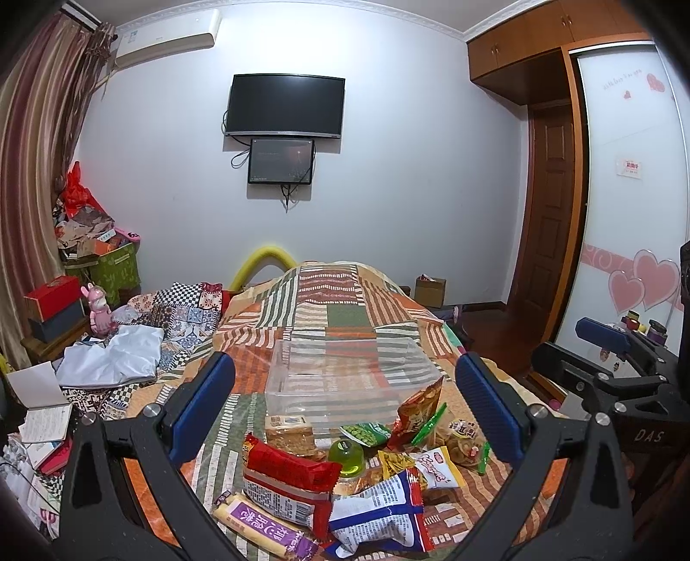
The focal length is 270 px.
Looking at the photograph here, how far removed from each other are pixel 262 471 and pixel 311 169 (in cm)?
157.9

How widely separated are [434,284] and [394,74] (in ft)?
5.043

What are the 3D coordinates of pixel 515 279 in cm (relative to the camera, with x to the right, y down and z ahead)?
(160.4, 0.7, 212.9)

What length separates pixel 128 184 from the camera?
1290mm

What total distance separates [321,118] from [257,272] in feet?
3.563

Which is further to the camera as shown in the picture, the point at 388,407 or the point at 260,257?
the point at 260,257

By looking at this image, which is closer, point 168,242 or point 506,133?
point 168,242

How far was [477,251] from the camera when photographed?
6.810 ft

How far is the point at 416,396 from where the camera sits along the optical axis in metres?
0.303

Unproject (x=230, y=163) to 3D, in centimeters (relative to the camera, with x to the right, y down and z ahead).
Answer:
(-73.1, -73.2, 145.8)

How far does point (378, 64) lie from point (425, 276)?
61.78 inches

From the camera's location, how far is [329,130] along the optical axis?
1.470m

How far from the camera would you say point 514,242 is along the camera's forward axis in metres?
2.130

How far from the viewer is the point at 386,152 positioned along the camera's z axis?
165.3 cm

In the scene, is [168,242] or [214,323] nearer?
[214,323]

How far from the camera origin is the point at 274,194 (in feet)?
5.219

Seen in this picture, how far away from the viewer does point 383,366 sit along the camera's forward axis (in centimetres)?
52.7

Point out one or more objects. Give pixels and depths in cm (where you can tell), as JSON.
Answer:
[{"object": "green pea packet", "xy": [367, 434], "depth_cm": 30.7}, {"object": "clear plastic bin", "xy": [345, 380]}, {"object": "blue-and-white bag", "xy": [380, 509]}, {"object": "green jelly cup", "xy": [346, 455], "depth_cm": 26.2}, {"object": "TV", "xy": [285, 106], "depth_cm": 135.7}, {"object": "patchwork bedspread", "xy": [337, 298], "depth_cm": 77.0}]
